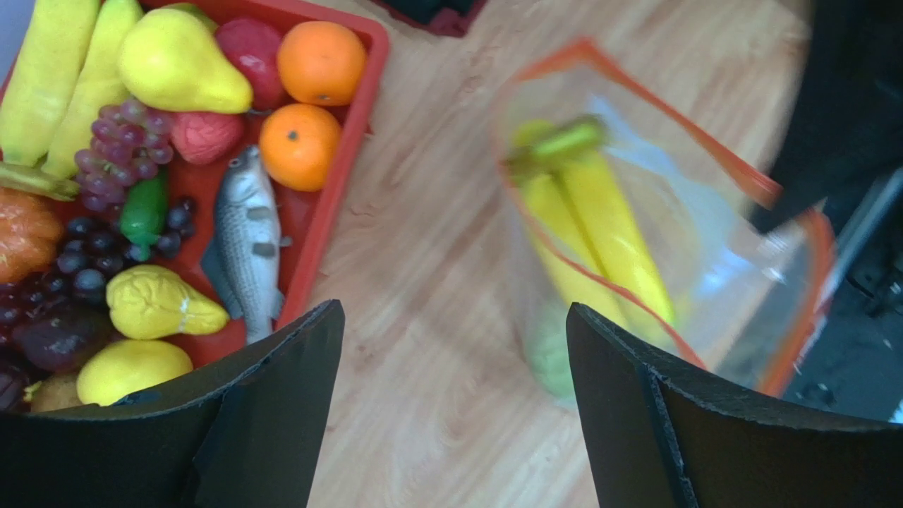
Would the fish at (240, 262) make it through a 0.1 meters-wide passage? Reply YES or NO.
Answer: YES.
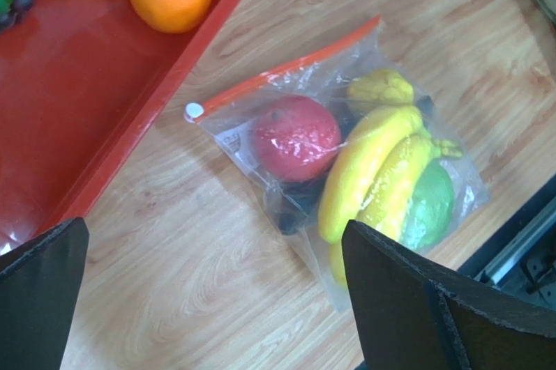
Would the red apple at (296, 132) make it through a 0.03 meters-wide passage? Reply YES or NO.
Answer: NO.
